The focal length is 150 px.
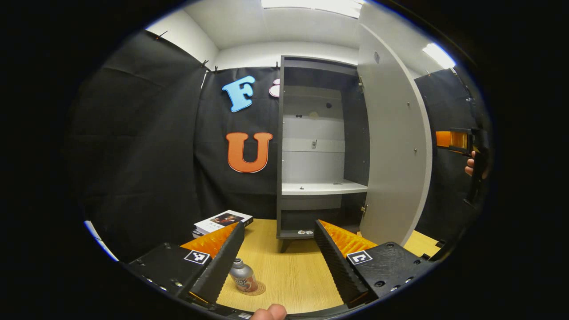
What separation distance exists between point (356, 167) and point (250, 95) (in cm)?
89.8

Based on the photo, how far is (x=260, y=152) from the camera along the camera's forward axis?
34.59 inches

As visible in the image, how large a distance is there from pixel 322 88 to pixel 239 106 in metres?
0.586

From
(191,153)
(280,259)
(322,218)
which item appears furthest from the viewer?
(191,153)

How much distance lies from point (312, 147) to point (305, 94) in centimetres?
34.7

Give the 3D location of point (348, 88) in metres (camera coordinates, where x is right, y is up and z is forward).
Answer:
(0.340, 0.430, 0.599)

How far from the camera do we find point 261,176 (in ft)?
2.829

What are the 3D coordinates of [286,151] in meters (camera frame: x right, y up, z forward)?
(0.018, 0.052, 0.712)

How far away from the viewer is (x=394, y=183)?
311mm

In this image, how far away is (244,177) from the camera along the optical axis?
86.2 cm

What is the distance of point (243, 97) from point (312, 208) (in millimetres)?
973

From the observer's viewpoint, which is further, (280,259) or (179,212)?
(179,212)

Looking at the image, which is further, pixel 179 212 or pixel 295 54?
pixel 295 54

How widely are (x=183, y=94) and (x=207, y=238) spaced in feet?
3.598

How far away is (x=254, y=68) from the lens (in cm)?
97.5

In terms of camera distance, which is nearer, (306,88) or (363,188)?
(363,188)

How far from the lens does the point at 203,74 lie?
2.825 feet

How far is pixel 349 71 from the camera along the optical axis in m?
0.469

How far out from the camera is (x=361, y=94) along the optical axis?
1.580 ft

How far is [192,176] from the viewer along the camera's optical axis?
2.665 feet

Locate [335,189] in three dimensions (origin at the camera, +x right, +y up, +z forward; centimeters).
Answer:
(18.1, -11.3, 46.2)

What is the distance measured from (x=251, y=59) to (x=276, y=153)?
1.103m

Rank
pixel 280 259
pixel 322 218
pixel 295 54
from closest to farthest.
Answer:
pixel 280 259
pixel 322 218
pixel 295 54
